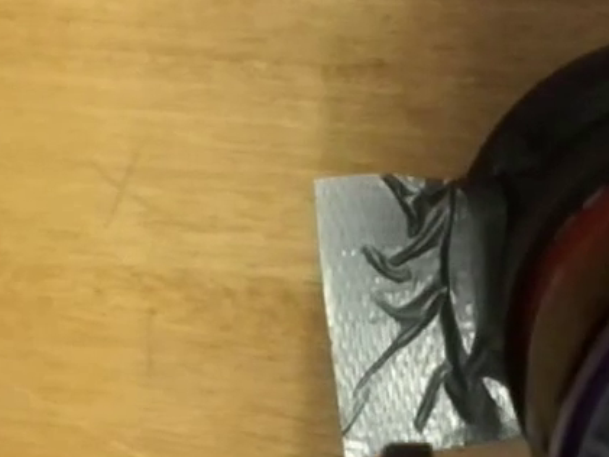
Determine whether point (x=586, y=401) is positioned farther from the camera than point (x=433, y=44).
nope
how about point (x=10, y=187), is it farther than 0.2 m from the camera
yep
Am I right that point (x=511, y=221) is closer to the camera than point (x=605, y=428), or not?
nope
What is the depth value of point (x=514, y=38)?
0.239 m
